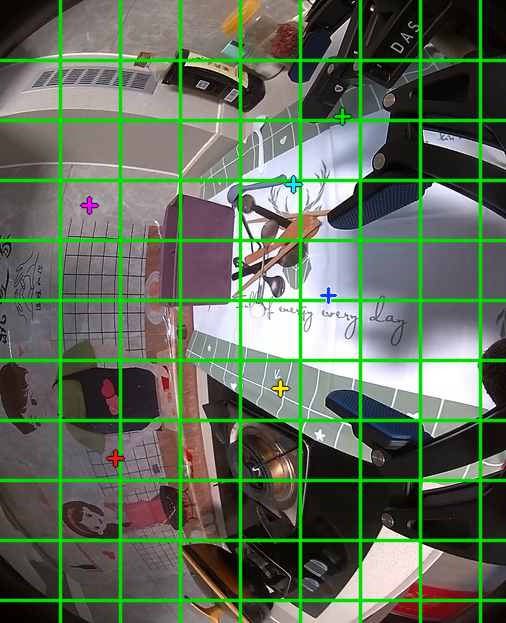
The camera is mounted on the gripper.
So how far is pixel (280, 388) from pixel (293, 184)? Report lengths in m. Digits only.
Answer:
0.278
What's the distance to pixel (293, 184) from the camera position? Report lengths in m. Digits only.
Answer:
0.293
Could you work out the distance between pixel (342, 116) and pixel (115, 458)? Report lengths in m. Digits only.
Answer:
0.784
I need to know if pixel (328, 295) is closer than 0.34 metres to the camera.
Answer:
Yes
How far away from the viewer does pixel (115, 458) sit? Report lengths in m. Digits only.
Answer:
0.417
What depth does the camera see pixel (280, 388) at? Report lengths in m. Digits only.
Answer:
0.309
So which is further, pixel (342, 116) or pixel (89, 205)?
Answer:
pixel (89, 205)
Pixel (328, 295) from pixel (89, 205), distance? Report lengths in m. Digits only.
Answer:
0.520
